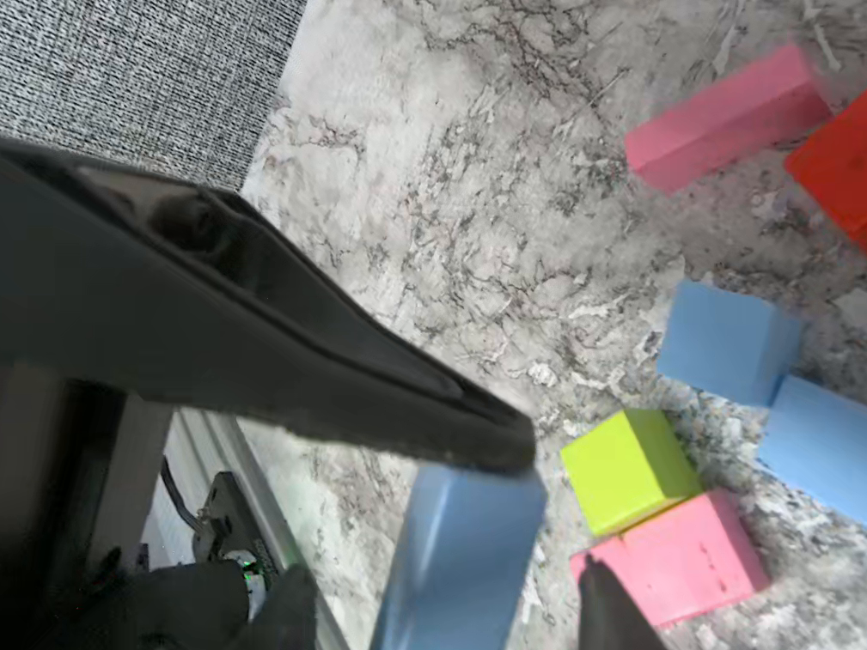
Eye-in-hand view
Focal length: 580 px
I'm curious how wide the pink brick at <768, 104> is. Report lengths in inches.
1.1 in
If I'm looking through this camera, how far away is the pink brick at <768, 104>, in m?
0.185 m
